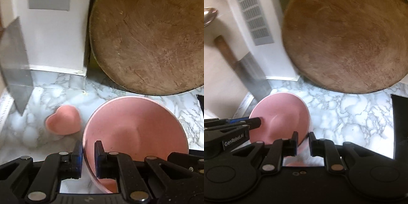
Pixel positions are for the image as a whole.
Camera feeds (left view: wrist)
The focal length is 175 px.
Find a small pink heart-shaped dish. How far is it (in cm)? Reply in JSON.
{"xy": [63, 123], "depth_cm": 35.6}
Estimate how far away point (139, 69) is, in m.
0.372
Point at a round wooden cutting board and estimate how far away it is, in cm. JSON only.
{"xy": [169, 25], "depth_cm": 27.6}
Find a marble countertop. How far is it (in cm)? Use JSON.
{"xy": [34, 125], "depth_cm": 36.0}
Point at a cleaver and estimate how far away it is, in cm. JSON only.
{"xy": [13, 57], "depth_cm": 29.4}
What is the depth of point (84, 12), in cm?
28.7
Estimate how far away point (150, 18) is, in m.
0.270
